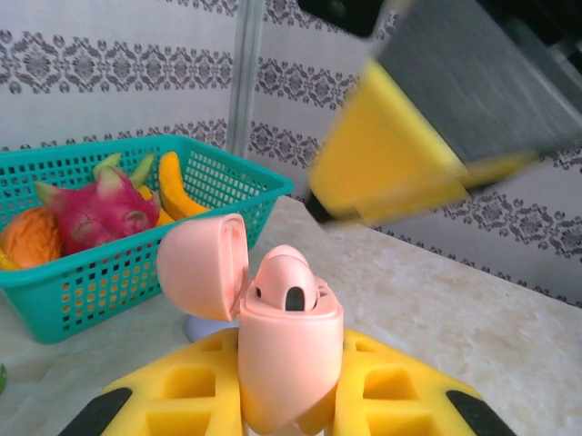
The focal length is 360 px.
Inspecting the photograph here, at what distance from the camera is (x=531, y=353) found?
1.336 ft

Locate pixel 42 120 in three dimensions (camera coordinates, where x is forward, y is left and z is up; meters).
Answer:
(0.466, 0.319, 0.133)

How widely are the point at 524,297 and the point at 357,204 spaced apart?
1.761 ft

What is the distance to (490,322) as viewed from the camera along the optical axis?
0.45 meters

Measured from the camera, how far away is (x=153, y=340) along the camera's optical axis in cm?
34.3

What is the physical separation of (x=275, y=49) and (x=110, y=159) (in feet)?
1.32

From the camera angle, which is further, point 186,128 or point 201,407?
point 186,128

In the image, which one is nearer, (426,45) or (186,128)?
(426,45)

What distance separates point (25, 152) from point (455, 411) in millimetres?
523

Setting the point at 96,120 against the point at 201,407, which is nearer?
the point at 201,407

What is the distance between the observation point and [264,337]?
0.212ft

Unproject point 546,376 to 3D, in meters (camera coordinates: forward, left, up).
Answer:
(0.379, -0.281, -0.167)

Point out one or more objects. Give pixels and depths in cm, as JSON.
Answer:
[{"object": "case", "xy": [289, 354], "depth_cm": 6.4}, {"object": "pink earbud", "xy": [287, 280], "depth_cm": 6.7}]

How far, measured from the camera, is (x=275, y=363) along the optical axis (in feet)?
0.21

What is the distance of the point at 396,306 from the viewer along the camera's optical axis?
0.45m

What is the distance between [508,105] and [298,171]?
69.4 centimetres

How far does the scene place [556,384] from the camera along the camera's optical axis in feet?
1.22

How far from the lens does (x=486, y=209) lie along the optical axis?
0.61 metres
